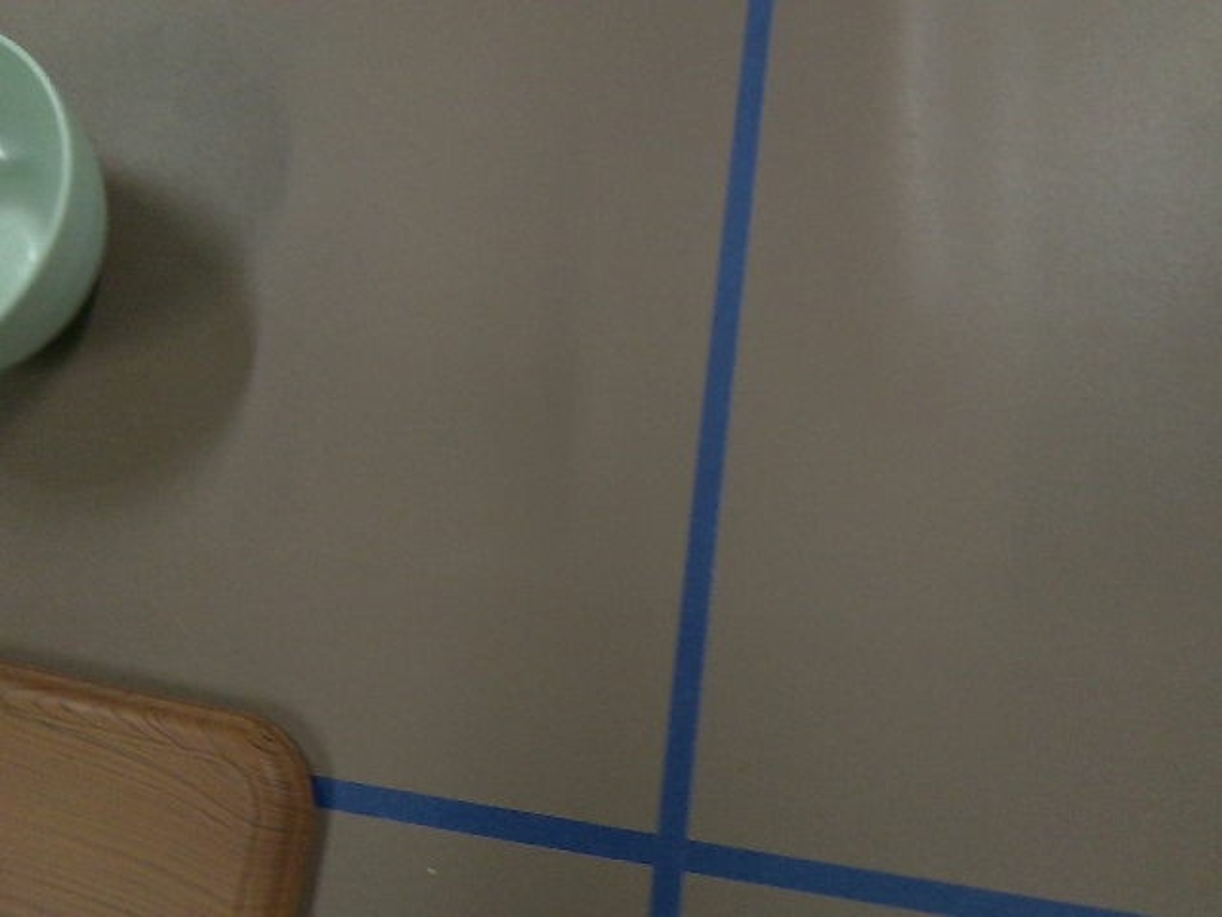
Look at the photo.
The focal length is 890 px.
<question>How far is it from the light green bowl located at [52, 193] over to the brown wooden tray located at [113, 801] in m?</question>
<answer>~0.233 m</answer>
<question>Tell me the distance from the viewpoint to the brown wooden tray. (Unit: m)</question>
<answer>~0.298 m</answer>
